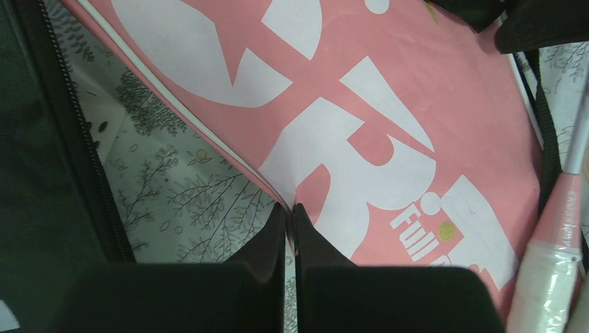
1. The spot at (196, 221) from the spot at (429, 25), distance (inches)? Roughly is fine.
8 in
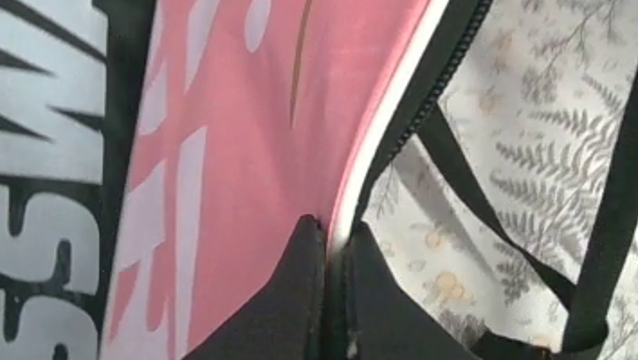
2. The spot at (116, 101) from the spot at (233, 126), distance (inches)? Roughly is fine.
7 in
